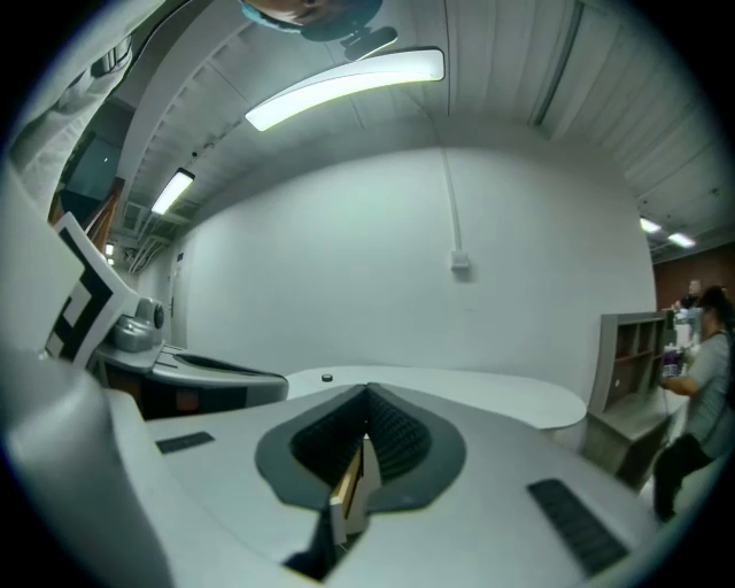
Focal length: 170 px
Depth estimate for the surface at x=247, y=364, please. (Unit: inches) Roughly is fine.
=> 48
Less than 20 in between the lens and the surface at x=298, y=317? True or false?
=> false
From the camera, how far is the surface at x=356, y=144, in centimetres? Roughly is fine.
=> 110
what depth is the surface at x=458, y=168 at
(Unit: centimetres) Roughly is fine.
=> 88
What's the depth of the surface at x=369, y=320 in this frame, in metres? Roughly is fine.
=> 0.97
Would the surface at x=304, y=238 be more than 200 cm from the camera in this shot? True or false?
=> false
